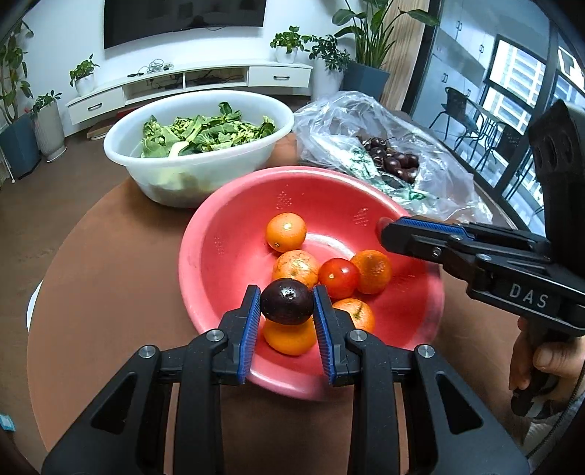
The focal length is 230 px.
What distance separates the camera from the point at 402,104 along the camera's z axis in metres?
2.039

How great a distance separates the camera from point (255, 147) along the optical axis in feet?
0.603

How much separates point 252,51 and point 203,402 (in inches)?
86.72

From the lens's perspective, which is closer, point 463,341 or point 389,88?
point 463,341

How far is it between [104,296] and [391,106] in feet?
9.061

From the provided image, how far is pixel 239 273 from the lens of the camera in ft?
0.612

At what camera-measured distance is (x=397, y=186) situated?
0.798 ft

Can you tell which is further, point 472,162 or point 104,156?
point 472,162

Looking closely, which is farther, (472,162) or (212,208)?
(472,162)

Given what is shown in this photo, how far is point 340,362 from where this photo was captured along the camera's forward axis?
2.79 inches

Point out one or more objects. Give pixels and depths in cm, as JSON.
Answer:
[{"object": "red tomato", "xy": [339, 277], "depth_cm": 16.4}, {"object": "dark round fruit", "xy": [286, 301], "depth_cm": 11.1}, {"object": "red bowl", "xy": [227, 234], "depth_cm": 18.0}]

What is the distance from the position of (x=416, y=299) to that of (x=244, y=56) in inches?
84.45

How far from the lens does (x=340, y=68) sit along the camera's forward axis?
156.1 centimetres

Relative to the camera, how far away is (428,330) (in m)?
0.123

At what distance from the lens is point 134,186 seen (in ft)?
0.832

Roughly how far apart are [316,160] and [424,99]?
111.62 inches

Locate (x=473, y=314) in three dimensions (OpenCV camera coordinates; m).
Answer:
(0.216, 0.092, 0.196)

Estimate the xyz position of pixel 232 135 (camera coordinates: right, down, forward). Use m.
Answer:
(-0.073, -0.125, 0.253)
